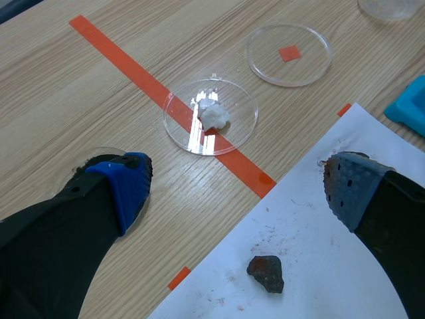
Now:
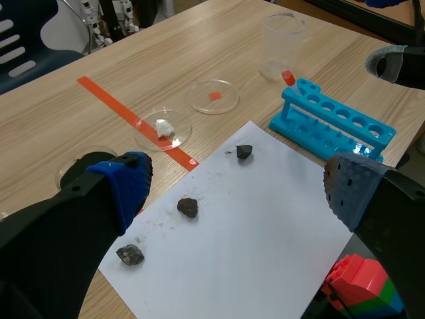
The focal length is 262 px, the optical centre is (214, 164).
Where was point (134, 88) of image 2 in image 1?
[159, 38]
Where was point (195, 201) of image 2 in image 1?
[278, 261]
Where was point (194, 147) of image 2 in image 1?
[264, 150]
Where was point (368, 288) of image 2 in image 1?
out of view
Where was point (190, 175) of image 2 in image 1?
[263, 206]
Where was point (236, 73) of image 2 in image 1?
[320, 10]
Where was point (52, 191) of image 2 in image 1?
hidden
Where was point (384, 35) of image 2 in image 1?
out of view
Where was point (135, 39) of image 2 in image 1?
out of view
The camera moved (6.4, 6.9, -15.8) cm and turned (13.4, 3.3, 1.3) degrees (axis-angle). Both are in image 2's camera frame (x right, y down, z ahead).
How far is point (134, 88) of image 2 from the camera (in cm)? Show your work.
Same point in image 1: (159, 38)
Lens distortion: small
Without the rotation = (159, 38) rotated by (-13.4, -3.3, -1.3) degrees = (146, 107)
Parallax in y = 107 - 88 = 19 px
Pixels from centre = 107 - 164 = -57 px
Depth = (focal length × move down - pixels from centre × move ahead) / parallax = (262 × 6.9 - (-57) × (-15.8)) / 19 = (1807.8 - 900.6) / 19 = 907.2 / 19 = 47.7 cm
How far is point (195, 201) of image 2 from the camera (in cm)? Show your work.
Same point in image 1: (278, 261)
Lens distortion: small
Without the rotation = (278, 261) rotated by (-13.4, -3.3, -1.3) degrees = (272, 335)
Parallax in y = 335 - 201 = 134 px
Pixels from centre = 335 - 164 = 171 px
Depth = (focal length × move down - pixels from centre × move ahead) / parallax = (262 × 6.9 - 171 × (-15.8)) / 134 = (1807.8 - (-2701.8)) / 134 = 4509.6 / 134 = 33.7 cm
